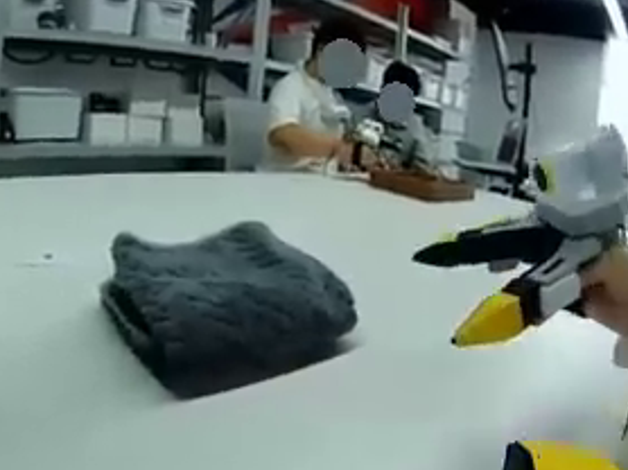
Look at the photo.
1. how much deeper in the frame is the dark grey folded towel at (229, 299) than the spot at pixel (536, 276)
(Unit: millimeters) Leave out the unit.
66
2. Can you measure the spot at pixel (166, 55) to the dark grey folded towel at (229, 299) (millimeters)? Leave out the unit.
2917
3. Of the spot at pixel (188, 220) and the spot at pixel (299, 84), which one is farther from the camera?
spot at pixel (299, 84)
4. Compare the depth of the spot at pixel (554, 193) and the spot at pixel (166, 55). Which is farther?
spot at pixel (166, 55)
